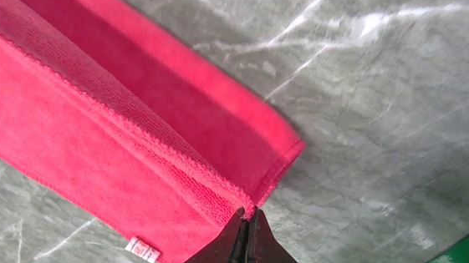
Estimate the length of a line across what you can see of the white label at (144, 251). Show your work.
True span ~ 2.7 cm
Edge pixels: (128, 242), (156, 258)
Apparent span = sqrt((156 - 128)**2 + (258 - 242)**2) = 32 px
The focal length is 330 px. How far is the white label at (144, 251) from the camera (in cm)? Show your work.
Distance from the camera = focal length * true span / apparent span = 330 * 2.7 / 32 = 27.8 cm
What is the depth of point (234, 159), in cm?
20.5
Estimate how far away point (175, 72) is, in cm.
19.3
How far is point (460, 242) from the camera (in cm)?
20.0
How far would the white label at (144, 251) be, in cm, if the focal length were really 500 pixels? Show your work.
Distance from the camera = focal length * true span / apparent span = 500 * 2.7 / 32 = 42.2 cm
